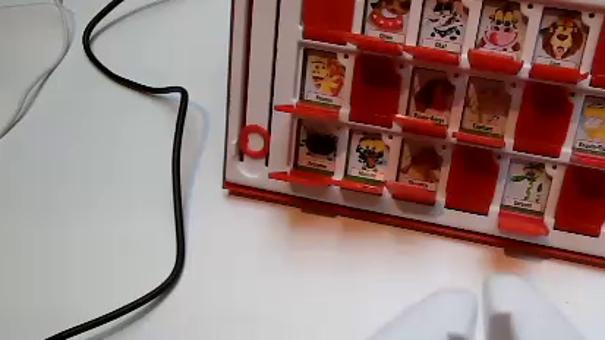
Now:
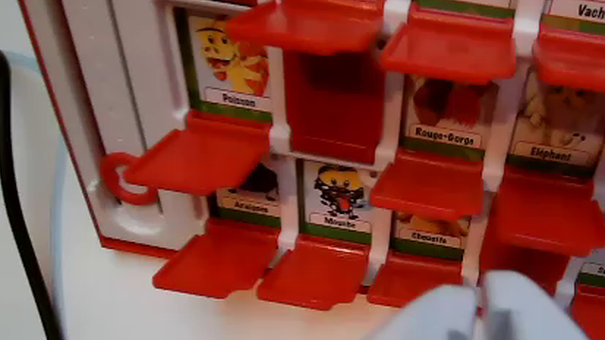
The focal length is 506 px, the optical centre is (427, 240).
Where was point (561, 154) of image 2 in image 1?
[488, 127]
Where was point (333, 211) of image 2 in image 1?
[364, 167]
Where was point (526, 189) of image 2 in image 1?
[469, 137]
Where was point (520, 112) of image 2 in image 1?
[466, 104]
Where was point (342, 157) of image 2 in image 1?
[375, 124]
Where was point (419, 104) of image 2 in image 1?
[417, 100]
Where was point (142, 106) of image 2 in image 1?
[276, 96]
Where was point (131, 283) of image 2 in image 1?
[233, 213]
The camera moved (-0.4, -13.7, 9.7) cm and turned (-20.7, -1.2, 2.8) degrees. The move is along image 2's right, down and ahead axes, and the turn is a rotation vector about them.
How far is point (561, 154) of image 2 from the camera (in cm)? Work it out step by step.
Match in image 1: (488, 127)
Lens distortion: small
Corrected for the turn = (488, 127) rotated by (20.7, 1.2, -2.8) degrees = (499, -97)
Disparity in y = -97 - 154 = -251 px
Pixels from centre = -97 - 240 = -337 px
Depth = (focal length * move down - pixels from centre * move ahead) / disparity = (506 * (-13.7) - (-337) * 9.7) / (-251) = (-6932.2 - (-3268.9)) / (-251) = -3663.3 / (-251) = 14.6 cm
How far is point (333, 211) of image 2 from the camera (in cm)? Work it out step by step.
Match in image 1: (364, 167)
Lens distortion: small
Corrected for the turn = (364, 167) rotated by (20.7, 1.2, -2.8) degrees = (359, -35)
Disparity in y = -35 - 211 = -246 px
Pixels from centre = -35 - 240 = -275 px
Depth = (focal length * move down - pixels from centre * move ahead) / disparity = (506 * (-13.7) - (-275) * 9.7) / (-246) = (-6932.2 - (-2667.5)) / (-246) = -4264.7 / (-246) = 17.3 cm
